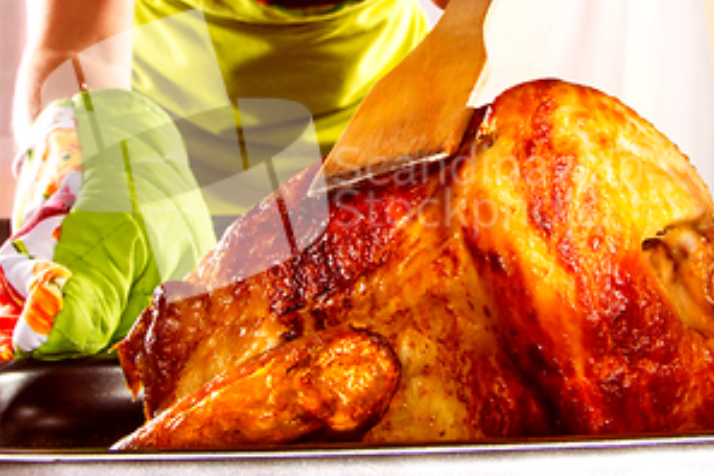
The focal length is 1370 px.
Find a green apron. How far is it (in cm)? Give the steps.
Location: (263, 75)
Opposite edges: (150, 97), (424, 34)
Size in pixels = sqrt((424 - 150)**2 + (97 - 34)**2) = 281 px
Real size ~ 24.6 cm
Depth = focal length * real size / size in pixels = 1370 * 24.6 / 281 = 119.9 cm
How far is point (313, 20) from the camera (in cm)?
120.8
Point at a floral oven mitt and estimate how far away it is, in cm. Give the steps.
Location: (90, 229)
Opposite edges: (10, 359), (155, 104)
Size in pixels = sqrt((155 - 10)**2 + (359 - 104)**2) = 293 px
Real size ~ 18.3 cm
Depth = focal length * real size / size in pixels = 1370 * 18.3 / 293 = 85.6 cm
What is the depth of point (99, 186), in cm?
83.4
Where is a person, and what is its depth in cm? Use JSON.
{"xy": [253, 27], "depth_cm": 119.5}
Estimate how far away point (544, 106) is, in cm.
71.7
